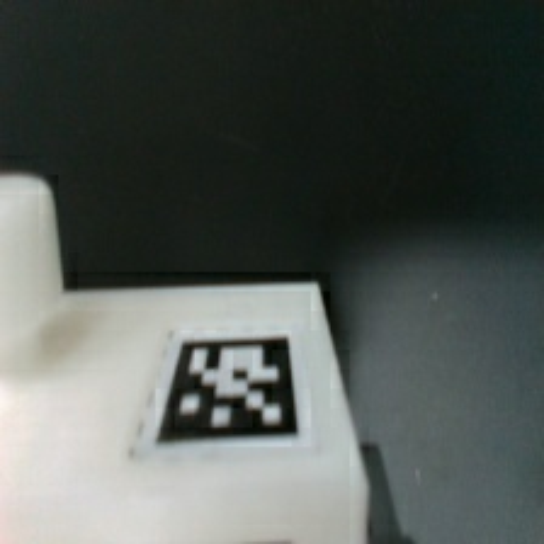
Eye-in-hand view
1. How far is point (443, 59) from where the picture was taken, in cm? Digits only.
7.9
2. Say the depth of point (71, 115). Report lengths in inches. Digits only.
3.2
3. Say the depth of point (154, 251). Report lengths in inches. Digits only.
3.4
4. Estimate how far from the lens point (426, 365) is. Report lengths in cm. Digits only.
9.2
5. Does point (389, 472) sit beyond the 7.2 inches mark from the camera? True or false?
False
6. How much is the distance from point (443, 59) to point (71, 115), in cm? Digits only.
7.7
